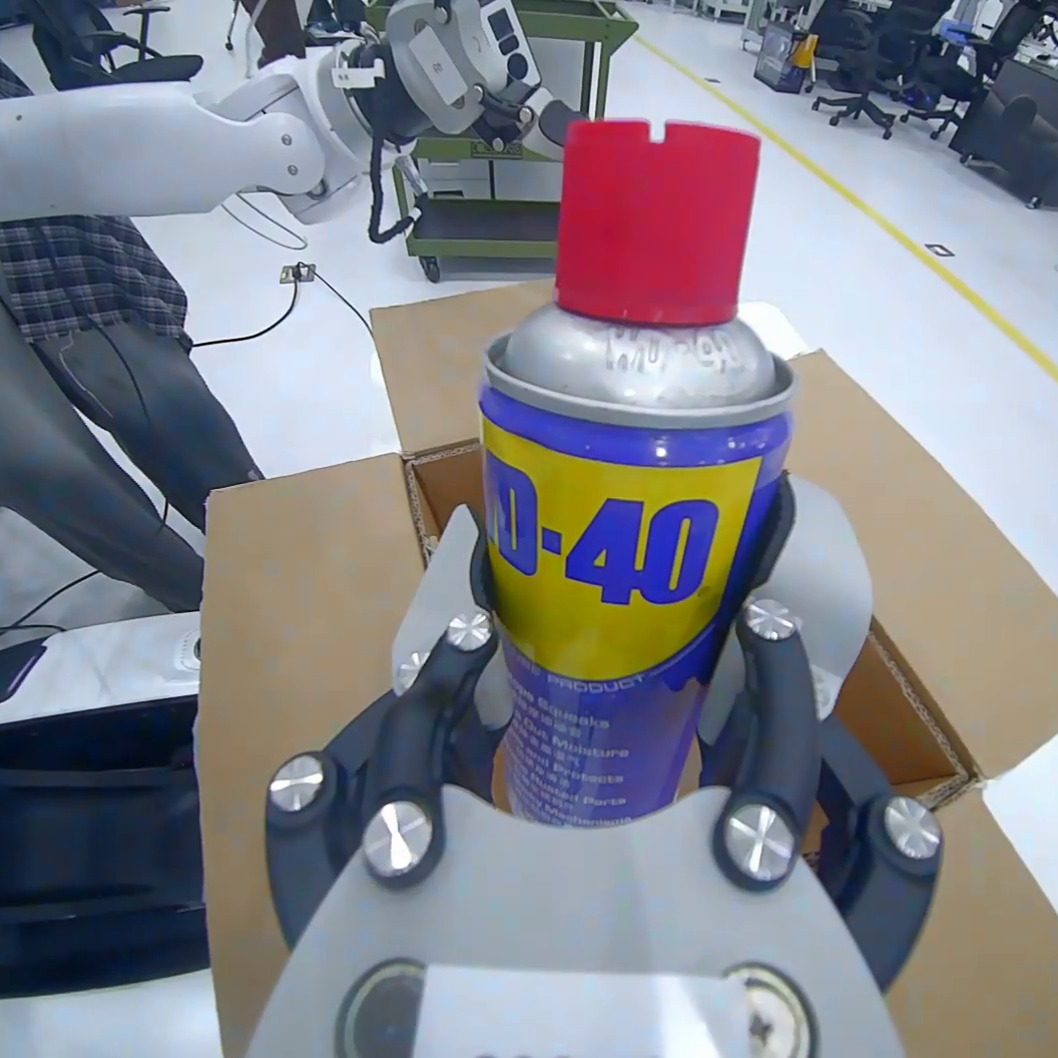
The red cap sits 7.2 cm from the camera.
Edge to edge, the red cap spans 3.1 cm.
